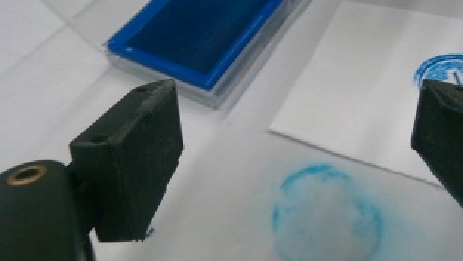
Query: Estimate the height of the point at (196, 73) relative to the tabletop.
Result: Its height is 15 mm.
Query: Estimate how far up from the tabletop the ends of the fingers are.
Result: I'd estimate 51 mm.
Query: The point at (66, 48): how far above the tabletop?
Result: Its height is 0 mm.
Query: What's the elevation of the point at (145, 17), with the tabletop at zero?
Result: Its height is 15 mm.
